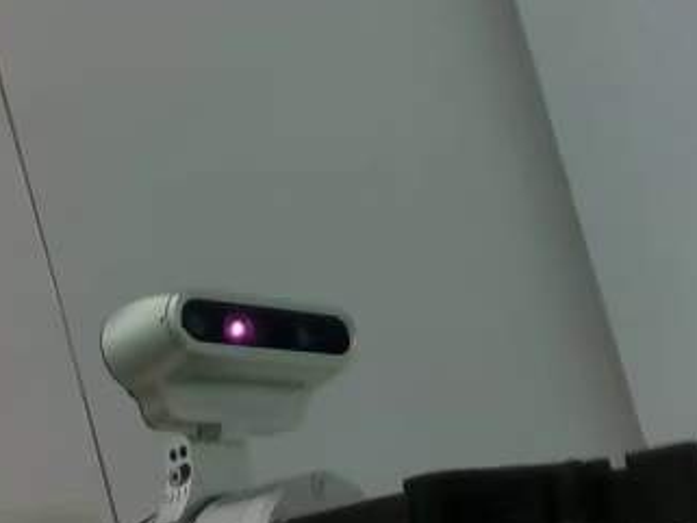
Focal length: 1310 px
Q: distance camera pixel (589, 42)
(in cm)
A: 87.7 centimetres.
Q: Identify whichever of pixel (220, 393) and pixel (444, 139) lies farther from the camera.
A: Pixel (444, 139).
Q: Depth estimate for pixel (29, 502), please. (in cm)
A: 80.4 centimetres.
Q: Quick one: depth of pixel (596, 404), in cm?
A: 92.5 centimetres.
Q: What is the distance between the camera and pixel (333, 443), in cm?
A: 86.6 centimetres.
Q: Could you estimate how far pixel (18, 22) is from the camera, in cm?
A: 84.0 centimetres.
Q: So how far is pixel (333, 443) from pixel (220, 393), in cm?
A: 41.0 centimetres.
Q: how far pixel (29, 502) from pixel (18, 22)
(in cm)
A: 30.0 centimetres.
